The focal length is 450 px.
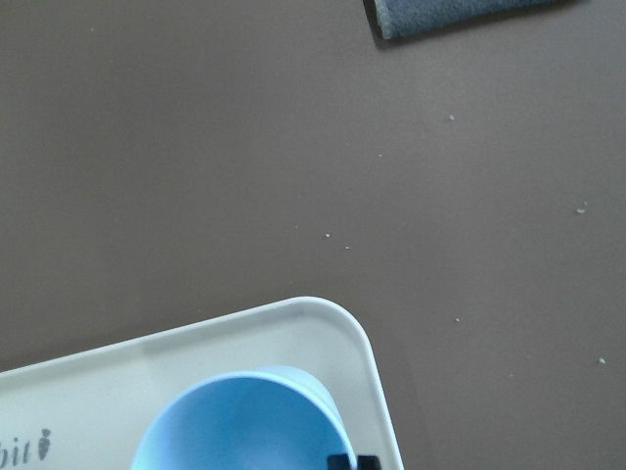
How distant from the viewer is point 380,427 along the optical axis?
9.25 inches

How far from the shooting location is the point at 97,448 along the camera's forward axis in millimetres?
253

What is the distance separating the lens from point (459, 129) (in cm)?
25.3

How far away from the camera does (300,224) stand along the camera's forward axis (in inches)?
10.12

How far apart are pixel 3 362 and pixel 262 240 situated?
0.172 metres

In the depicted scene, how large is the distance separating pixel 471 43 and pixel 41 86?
0.267 metres

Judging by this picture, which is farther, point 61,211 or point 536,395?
point 61,211

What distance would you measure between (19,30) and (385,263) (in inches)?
11.13

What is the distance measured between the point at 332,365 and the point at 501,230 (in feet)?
0.381

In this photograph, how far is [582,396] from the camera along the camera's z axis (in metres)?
0.228

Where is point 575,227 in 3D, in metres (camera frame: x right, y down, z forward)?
(0.138, -0.003, 0.239)

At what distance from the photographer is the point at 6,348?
0.269 m

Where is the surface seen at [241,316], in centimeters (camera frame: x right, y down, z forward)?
(-4.0, 4.6, 24.8)

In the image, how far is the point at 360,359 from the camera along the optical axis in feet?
0.784

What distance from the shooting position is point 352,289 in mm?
249

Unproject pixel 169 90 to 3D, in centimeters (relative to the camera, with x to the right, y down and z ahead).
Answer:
(-8.9, -8.8, 27.8)

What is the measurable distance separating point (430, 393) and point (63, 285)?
220mm

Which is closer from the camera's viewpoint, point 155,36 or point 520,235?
point 520,235

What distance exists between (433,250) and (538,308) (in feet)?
0.200

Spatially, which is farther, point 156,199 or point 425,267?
point 156,199

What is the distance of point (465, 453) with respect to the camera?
23.1 centimetres
